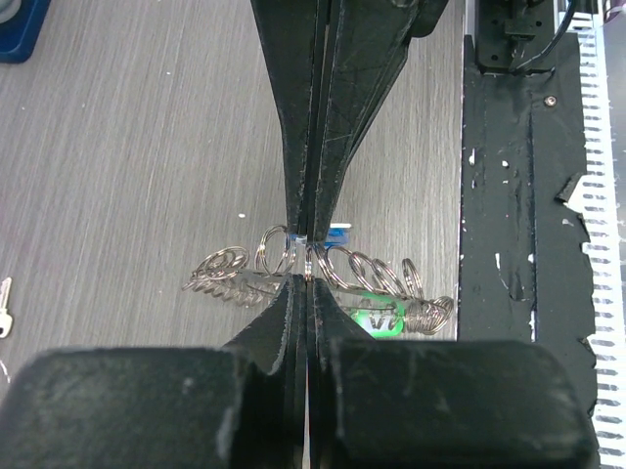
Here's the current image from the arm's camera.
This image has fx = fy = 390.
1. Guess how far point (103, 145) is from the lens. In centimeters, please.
Point (103, 145) sits about 36.9 cm away.
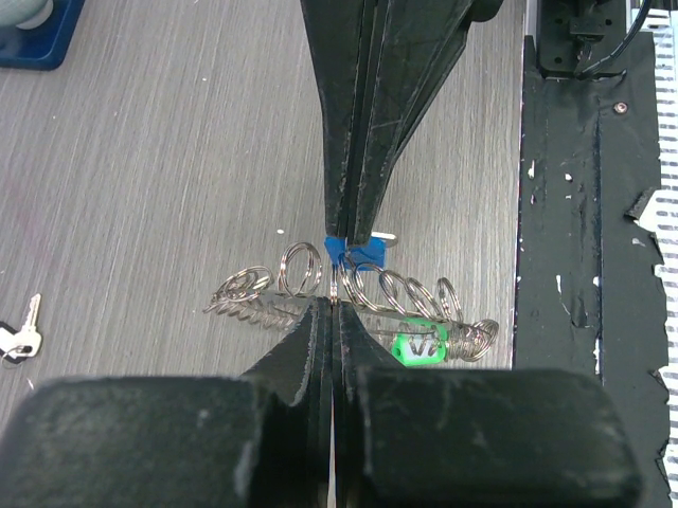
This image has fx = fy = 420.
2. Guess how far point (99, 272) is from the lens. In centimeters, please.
Point (99, 272) sits about 35.4 cm away.
